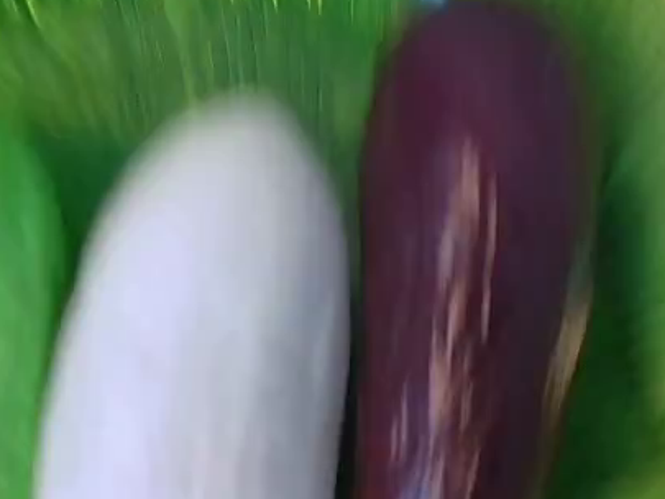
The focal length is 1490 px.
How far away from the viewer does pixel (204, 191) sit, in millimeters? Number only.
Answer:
239
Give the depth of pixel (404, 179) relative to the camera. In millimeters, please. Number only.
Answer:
249
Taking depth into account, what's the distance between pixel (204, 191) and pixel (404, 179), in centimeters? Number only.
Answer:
3.4
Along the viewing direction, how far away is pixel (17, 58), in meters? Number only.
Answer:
0.302
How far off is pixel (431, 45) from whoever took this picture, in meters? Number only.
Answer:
0.259
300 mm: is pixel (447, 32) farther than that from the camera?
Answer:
No.
